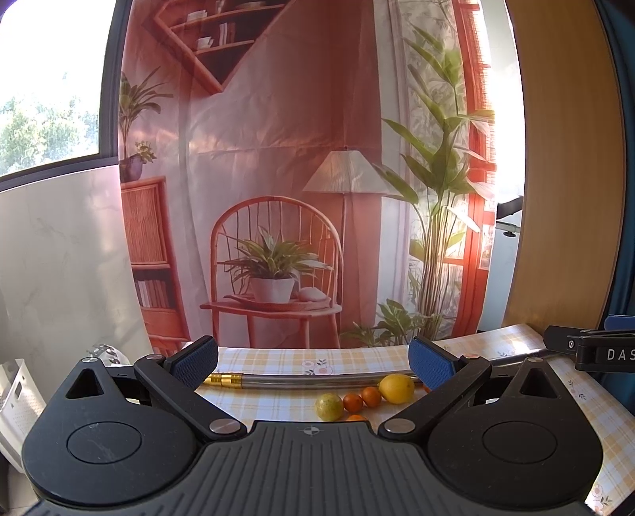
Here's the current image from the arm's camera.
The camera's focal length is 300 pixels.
The point at (425, 364) or the point at (138, 250), farther from camera?
Answer:
The point at (138, 250) is the more distant one.
The point at (309, 325) or the point at (246, 177), farther from camera?
Answer:
The point at (309, 325) is the more distant one.
The point at (297, 399) or the point at (229, 344), farther from camera?
Answer:
The point at (229, 344) is the more distant one.
the depth at the point at (486, 178)? A rough figure will do.
Answer:
Its depth is about 0.78 meters.
Distance of the point at (246, 177) relative to the point at (309, 325)? A rough figure will do.
Answer:
0.50 meters or so.
Can you estimate how far the point at (229, 344) is from the point at (425, 364)? A rough figure will do.
Answer:
roughly 0.98 meters
How far off is the point at (486, 178) from the point at (297, 399)? A rough figure will do.
Answer:
I get 0.81 meters.
